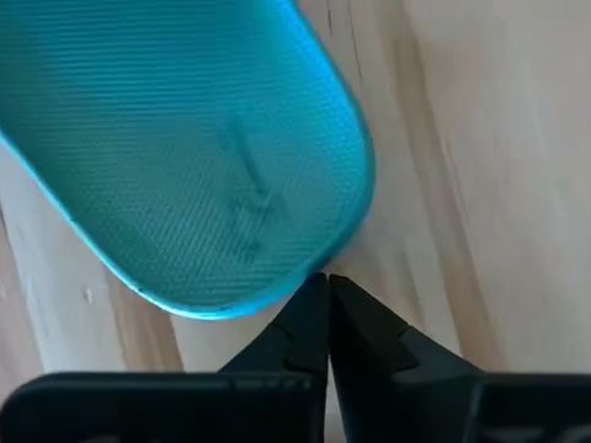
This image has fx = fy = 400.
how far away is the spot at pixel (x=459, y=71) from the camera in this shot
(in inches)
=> 5.1 inches
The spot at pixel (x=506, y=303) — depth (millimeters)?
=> 128 millimeters
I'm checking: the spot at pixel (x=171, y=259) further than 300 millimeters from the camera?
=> no
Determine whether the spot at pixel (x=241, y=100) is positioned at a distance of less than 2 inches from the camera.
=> no
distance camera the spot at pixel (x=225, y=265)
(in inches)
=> 4.6 inches
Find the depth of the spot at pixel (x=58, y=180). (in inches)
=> 4.7 inches
